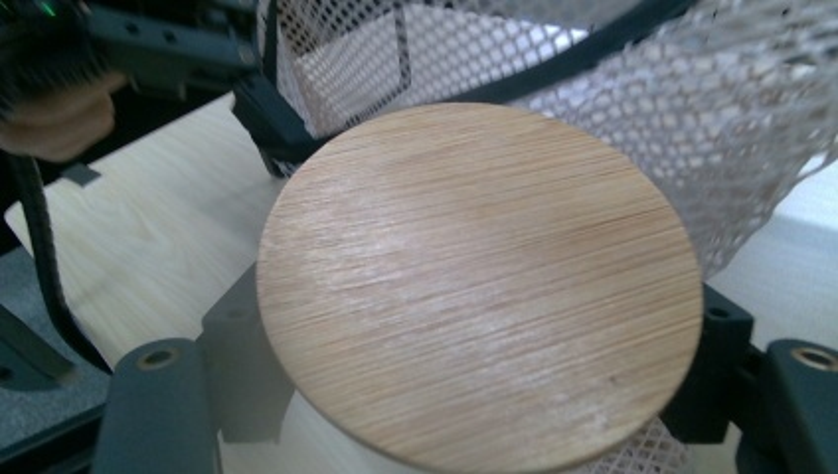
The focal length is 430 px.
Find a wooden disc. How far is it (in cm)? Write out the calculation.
Pixel: (481, 281)
Edge pixels: (259, 288), (700, 288)
Apparent size = 700 − 259 = 441 px
True size ≈ 5.9 cm
Depth = focal length × true size / apparent size = 430 × 5.9 / 441 = 5.8 cm
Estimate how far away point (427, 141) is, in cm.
7.3
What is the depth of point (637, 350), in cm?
5.2
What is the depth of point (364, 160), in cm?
7.0
